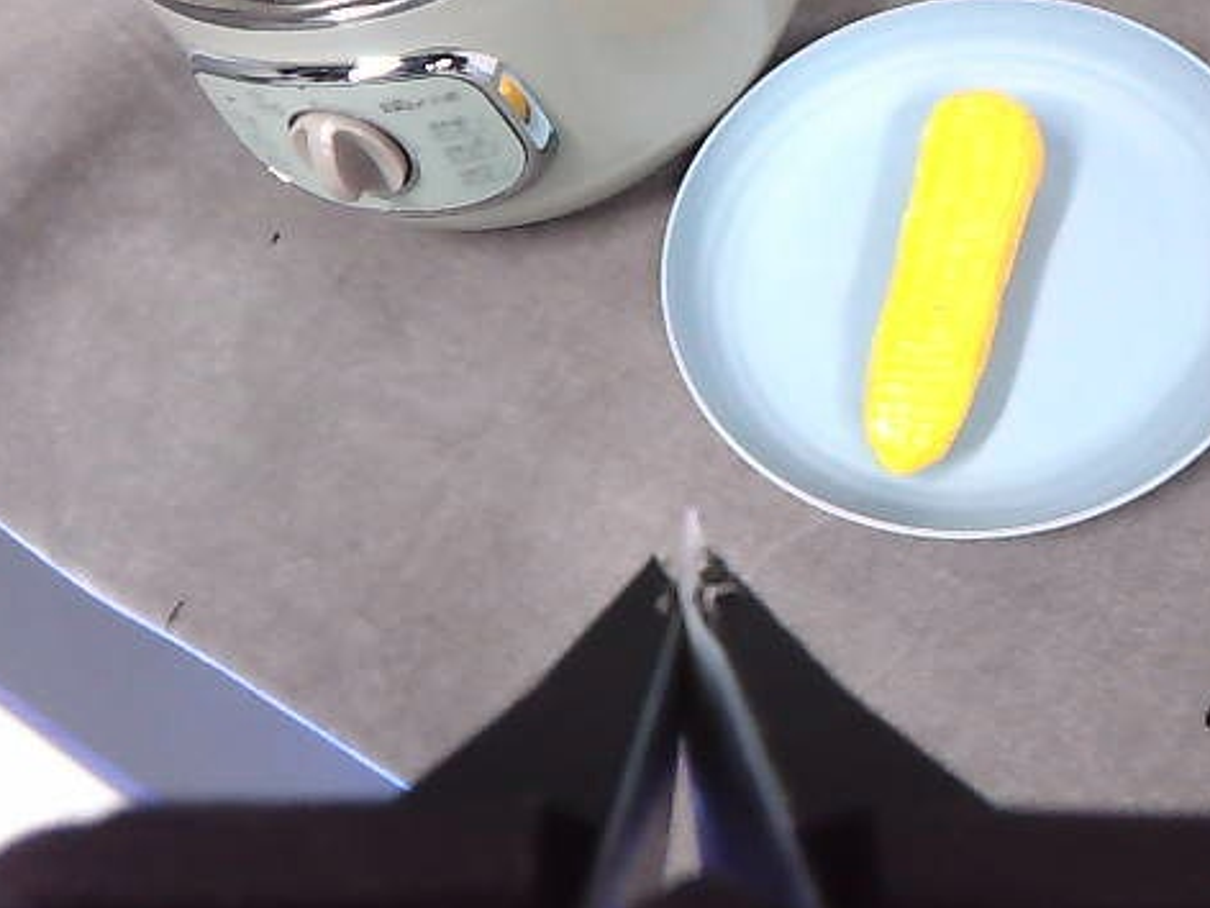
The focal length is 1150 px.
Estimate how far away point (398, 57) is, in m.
0.348
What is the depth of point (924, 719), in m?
0.341
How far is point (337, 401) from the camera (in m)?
0.445
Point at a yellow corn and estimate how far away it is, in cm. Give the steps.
Location: (977, 175)
Edges: (905, 472), (996, 93)
Size in pixels = sqrt((996 - 905)**2 + (472 - 93)**2) = 390 px
Real size ~ 12.8 cm
Depth = focal length * real size / size in pixels = 1150 * 12.8 / 390 = 37.7 cm
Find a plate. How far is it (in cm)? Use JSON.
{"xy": [1147, 303], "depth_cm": 37.3}
